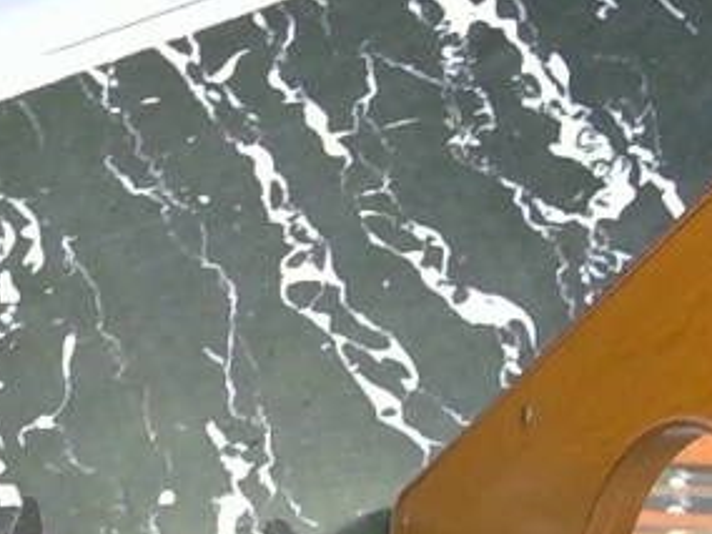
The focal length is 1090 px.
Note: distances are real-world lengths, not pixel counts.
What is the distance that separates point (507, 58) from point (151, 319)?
209mm

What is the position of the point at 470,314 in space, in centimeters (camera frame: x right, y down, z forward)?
(4.6, 2.1, 47.3)

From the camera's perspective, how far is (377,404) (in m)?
0.448

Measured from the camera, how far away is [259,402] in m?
0.439

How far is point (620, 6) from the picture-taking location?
1.822ft

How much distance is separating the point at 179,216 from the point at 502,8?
0.187 metres

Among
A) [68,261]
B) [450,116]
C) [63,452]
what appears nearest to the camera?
[63,452]

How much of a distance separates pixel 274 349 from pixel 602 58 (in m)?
0.213

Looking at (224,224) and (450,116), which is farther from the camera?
(450,116)

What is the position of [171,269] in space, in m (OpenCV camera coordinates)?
(-0.078, 0.001, 0.456)

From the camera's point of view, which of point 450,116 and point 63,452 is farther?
point 450,116

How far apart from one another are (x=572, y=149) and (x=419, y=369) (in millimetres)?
130

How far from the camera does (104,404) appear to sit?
0.426m

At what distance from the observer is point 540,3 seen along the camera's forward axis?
548 millimetres

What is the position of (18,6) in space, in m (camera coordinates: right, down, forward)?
(-0.148, -0.114, 0.472)

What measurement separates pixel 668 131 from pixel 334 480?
0.226 metres

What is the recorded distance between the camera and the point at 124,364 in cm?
43.5

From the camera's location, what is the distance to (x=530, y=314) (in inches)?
18.81

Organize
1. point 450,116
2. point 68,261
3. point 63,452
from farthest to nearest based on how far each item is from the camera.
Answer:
point 450,116 → point 68,261 → point 63,452

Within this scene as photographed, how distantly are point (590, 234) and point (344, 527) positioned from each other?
0.172 metres

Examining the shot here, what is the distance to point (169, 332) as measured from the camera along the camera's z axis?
0.445 meters

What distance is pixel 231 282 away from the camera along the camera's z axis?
1.506 ft
